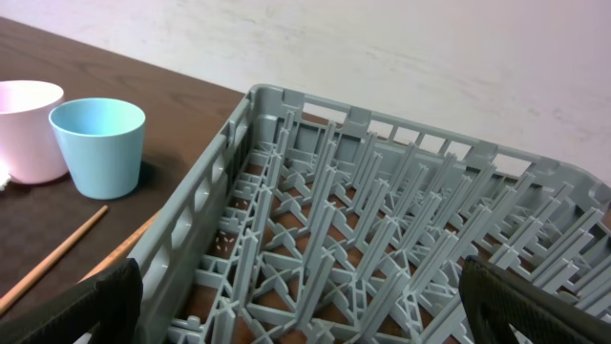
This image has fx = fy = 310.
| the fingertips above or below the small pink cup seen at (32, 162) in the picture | Below. |
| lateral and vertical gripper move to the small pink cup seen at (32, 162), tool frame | 0.256 meters to the left / 0.043 meters down. |
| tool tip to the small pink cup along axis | 0.193 meters. |
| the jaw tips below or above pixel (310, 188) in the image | Below. |
